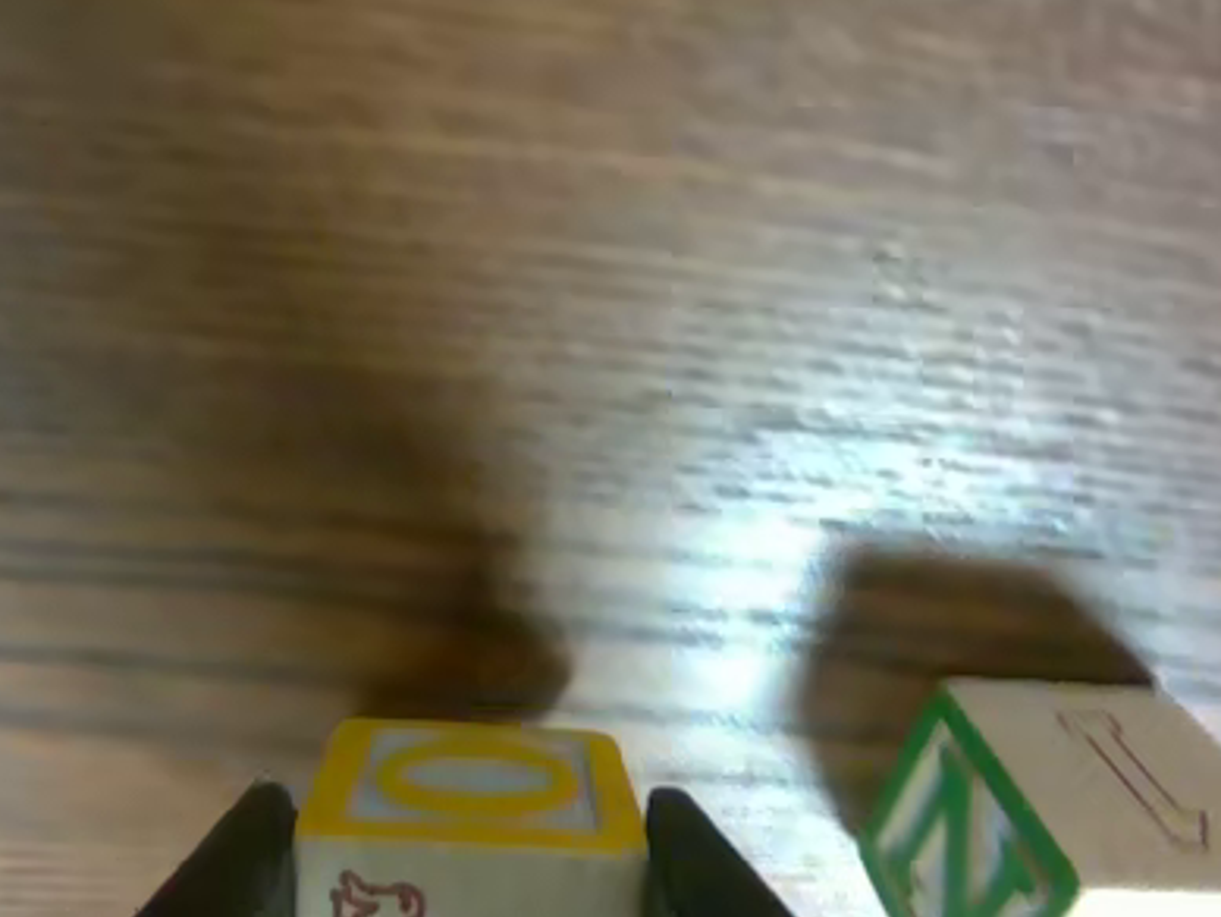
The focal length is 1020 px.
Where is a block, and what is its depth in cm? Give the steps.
Position in the image: (466, 821)
Edge pixels: (299, 877), (641, 877)
Apparent span = 641 - 299 = 342 px
True span ≈ 2.7 cm
Distance from the camera = focal length · true span / apparent span = 1020 · 2.7 / 342 = 8.1 cm
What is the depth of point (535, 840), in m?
0.082
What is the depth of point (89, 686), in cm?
10.9
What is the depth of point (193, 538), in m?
0.101
